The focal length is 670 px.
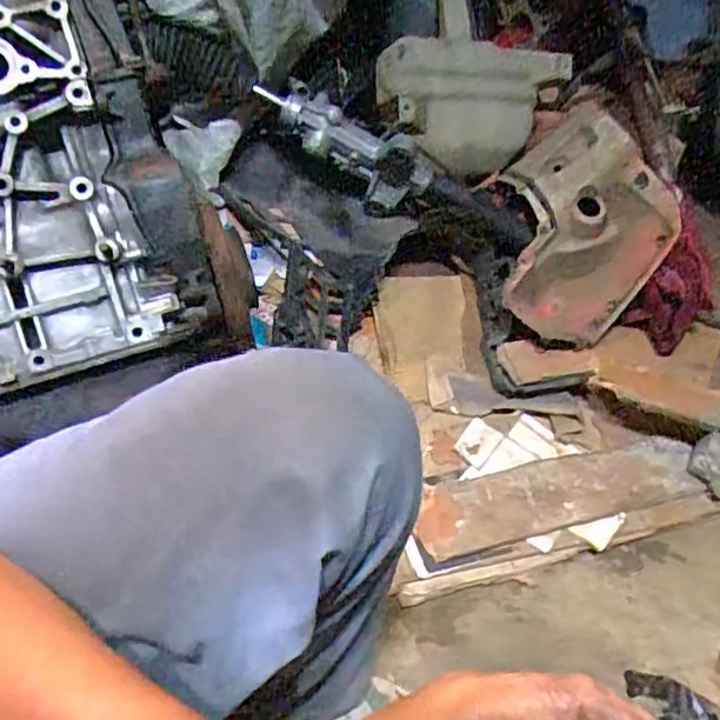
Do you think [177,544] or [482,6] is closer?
[177,544]

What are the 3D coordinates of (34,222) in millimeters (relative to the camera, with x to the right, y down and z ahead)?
(-310, -131, 632)

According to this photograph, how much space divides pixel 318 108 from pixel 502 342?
417mm

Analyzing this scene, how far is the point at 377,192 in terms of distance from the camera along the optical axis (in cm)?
95.3

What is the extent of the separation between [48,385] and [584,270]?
73.3cm

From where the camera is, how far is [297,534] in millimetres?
287

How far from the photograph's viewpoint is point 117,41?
64.6 centimetres

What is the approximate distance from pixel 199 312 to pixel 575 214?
1.925 ft

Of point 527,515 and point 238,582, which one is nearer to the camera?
point 238,582

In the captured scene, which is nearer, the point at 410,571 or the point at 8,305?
the point at 8,305

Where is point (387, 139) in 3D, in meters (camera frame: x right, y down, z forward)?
(0.037, -0.295, 0.901)

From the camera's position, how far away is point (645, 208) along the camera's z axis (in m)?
0.976

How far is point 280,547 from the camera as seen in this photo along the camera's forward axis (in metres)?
0.288

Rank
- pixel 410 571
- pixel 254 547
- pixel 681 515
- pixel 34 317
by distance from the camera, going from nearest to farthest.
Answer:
pixel 254 547
pixel 34 317
pixel 410 571
pixel 681 515

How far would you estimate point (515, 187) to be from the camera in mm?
971

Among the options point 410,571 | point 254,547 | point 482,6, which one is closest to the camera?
point 254,547

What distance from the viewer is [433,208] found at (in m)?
0.964

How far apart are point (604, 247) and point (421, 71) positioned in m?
0.364

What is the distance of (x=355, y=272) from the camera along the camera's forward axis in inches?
38.15

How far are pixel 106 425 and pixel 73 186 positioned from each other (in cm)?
40.4

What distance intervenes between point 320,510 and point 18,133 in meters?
0.535

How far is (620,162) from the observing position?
43.16 inches

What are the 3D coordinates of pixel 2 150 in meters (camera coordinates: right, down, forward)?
(-0.339, -0.200, 0.630)
